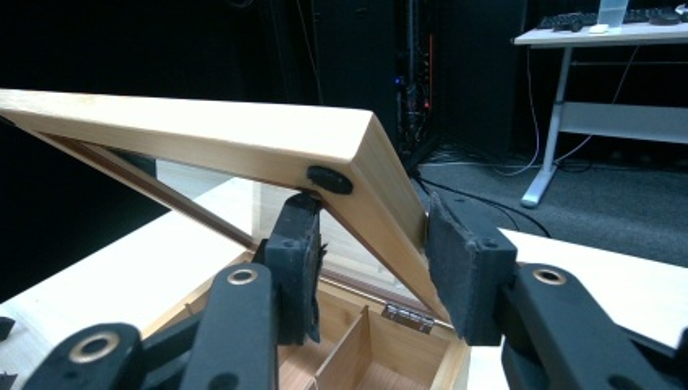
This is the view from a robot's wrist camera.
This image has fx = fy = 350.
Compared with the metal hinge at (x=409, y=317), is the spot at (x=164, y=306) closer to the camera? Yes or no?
no

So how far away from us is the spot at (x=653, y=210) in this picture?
Looking through the camera, the spot at (x=653, y=210) is about 144.2 cm away.

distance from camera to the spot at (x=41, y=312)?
From the lens, the spot at (x=41, y=312) is about 42.3 cm away.

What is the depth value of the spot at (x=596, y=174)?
From the lens, the spot at (x=596, y=174) is about 174.6 cm away.

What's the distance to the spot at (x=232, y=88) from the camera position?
The estimated depth of the spot at (x=232, y=88) from the camera is 148.0 cm.

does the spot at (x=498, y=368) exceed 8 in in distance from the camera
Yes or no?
yes

